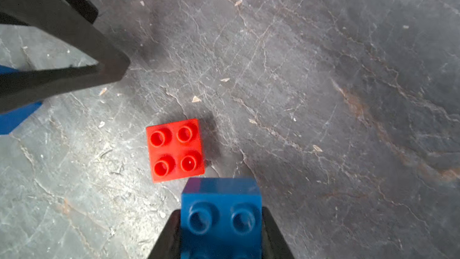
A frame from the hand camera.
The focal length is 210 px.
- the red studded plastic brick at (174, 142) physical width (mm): 32
